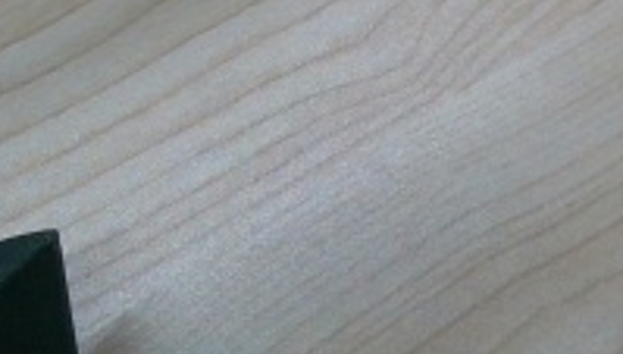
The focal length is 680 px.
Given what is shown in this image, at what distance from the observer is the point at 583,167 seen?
7.8 cm

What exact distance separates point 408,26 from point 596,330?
0.045 m

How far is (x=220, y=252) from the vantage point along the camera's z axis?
74mm

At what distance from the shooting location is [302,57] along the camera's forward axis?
88mm

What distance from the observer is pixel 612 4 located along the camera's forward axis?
0.091 metres

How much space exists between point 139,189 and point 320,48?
0.029 meters

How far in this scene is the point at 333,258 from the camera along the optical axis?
73 millimetres

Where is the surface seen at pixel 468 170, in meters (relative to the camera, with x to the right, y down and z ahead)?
(0.018, -0.001, 0.078)

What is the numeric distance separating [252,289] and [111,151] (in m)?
0.024

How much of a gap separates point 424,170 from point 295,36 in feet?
0.082

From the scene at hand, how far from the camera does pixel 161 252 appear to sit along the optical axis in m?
0.074

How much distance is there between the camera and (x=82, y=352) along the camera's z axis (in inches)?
2.71

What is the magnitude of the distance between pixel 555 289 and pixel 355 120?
0.030m

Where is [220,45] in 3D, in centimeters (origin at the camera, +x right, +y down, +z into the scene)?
(-1.1, -1.6, 8.9)

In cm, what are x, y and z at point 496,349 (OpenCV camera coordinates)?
(1.9, 1.8, 6.8)

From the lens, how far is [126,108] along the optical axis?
0.085 metres

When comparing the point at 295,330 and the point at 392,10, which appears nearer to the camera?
the point at 295,330

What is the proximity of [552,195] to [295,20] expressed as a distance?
3.9 centimetres

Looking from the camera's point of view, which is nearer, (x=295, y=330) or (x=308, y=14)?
(x=295, y=330)

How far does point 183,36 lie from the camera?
0.090m
